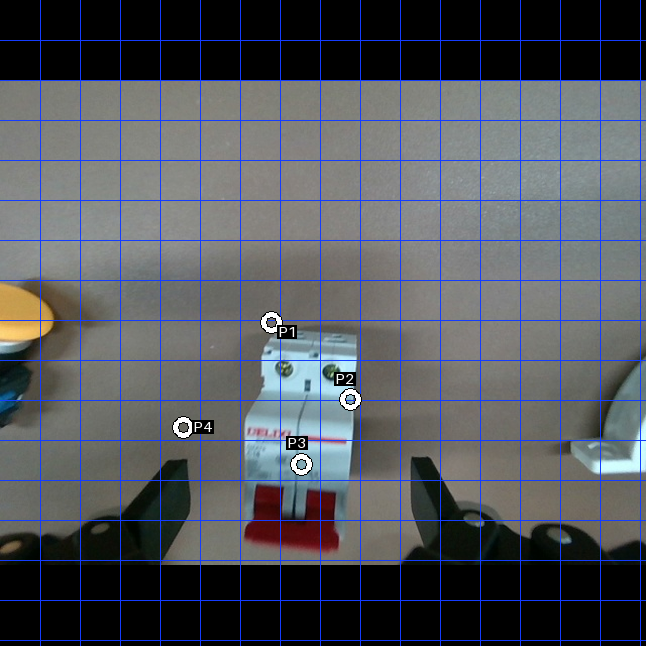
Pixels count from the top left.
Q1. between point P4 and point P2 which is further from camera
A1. point P4

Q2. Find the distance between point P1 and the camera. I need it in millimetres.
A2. about 187 millimeters

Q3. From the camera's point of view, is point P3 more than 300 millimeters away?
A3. no

